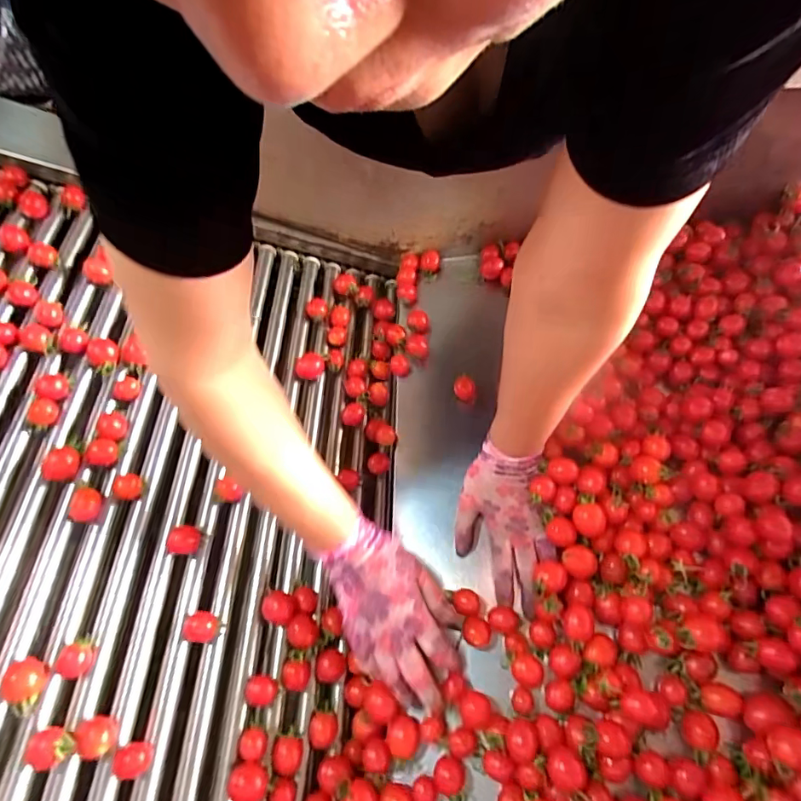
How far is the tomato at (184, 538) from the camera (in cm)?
48.5
